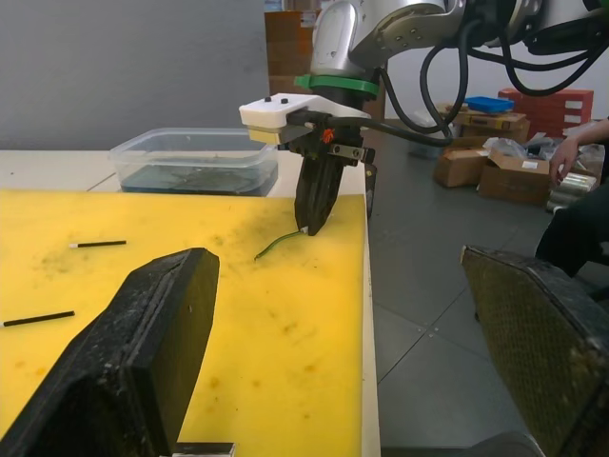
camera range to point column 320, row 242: 0.340 metres
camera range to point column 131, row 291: 0.071 metres
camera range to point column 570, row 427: 0.062 metres
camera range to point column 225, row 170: 0.436 metres
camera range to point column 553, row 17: 0.286 metres
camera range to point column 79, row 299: 0.279 metres
